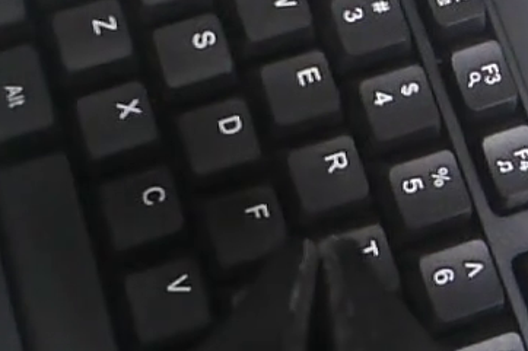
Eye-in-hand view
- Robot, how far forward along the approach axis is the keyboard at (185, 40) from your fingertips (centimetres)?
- 4.8 cm forward.
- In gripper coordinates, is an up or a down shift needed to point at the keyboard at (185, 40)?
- The gripper should go up.
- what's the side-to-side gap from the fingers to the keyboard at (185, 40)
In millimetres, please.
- Roughly 27 mm left.
